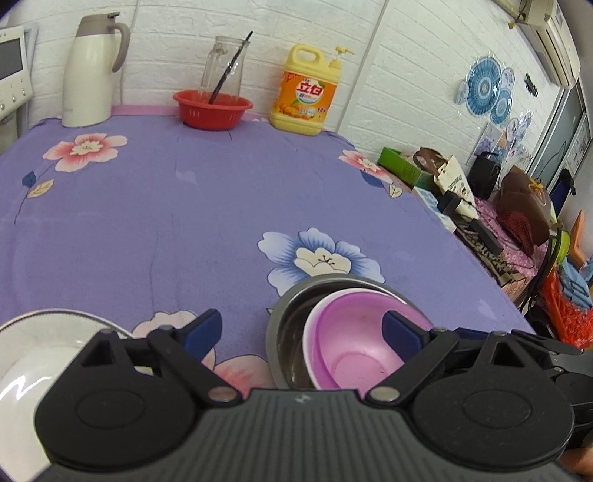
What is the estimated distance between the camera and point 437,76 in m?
0.801

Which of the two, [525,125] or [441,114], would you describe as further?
[525,125]

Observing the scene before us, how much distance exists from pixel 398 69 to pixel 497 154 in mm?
809

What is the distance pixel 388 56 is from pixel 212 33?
53.4cm

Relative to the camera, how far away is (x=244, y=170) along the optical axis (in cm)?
41.3

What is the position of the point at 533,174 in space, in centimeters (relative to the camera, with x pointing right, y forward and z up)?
(178.2, 156.2, 56.5)

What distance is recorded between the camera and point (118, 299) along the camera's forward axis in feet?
0.595

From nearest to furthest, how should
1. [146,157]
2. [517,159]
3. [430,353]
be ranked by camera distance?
1. [430,353]
2. [146,157]
3. [517,159]

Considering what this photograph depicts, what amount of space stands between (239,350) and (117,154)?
0.364 meters

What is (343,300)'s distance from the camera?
0.184m

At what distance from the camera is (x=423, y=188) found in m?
0.847

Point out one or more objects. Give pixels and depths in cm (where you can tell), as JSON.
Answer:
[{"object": "white plate", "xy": [33, 355]}, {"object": "white bowl", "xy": [310, 333], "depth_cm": 15.5}]

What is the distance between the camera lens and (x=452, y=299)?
1.048ft

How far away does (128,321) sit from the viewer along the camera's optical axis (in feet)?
0.564

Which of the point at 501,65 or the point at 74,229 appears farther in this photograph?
the point at 501,65

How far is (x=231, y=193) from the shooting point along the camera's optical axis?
0.349m

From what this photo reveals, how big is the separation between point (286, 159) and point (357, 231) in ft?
0.711

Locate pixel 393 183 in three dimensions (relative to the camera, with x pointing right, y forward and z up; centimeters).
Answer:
(19.1, 57.0, 13.6)
